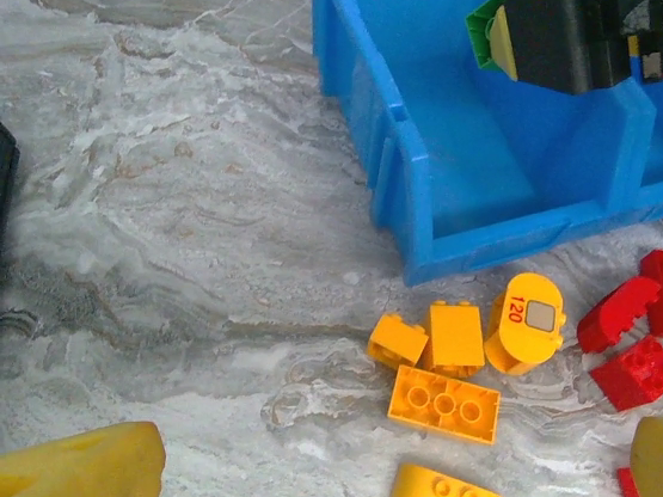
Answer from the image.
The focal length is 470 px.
> To push the orange bricks off the nearer of the photo's left and right edges, which side of it do I poke, right or left?
left
> Compared with the right side of the image, does the left side show less or more of the orange bricks?
less
